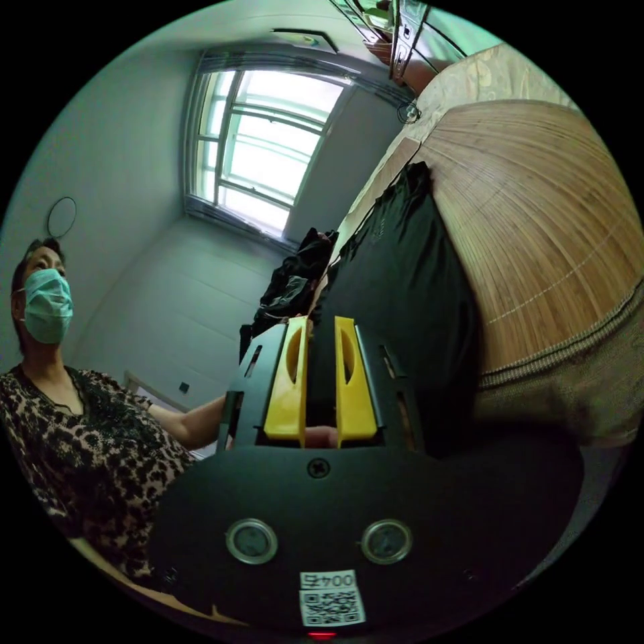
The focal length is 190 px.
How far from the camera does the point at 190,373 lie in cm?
230.0

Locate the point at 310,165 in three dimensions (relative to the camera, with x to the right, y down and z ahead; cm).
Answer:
(-18.4, -232.3, 211.6)

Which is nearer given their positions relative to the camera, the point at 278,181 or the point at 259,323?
the point at 259,323

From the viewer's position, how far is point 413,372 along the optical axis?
196mm

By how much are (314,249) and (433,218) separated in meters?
1.483

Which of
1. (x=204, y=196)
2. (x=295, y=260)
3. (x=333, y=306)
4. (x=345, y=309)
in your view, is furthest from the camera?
(x=204, y=196)

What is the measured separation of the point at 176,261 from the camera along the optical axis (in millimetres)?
2742

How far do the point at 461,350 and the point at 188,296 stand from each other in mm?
3514

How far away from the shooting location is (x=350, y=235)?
3.487 ft

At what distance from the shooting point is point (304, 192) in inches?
98.66

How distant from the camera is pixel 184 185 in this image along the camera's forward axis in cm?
249.4

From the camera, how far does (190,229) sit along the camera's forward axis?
9.988ft

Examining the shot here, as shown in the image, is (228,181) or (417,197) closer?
(417,197)

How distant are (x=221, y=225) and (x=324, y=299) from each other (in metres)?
3.704

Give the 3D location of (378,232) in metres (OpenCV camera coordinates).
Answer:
(0.181, -0.311, 0.559)

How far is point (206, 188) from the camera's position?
9.036ft

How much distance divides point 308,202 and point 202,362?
295.5 centimetres

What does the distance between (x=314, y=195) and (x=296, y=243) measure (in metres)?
1.051

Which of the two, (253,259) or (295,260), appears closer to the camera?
(295,260)

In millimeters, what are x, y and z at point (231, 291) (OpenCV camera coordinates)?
(-1589, -610, 2965)

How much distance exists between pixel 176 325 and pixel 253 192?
2627 millimetres

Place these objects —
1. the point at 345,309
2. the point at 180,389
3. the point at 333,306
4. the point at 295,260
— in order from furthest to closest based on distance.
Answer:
the point at 180,389 > the point at 295,260 > the point at 333,306 > the point at 345,309

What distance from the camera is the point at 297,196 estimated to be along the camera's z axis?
103.05 inches
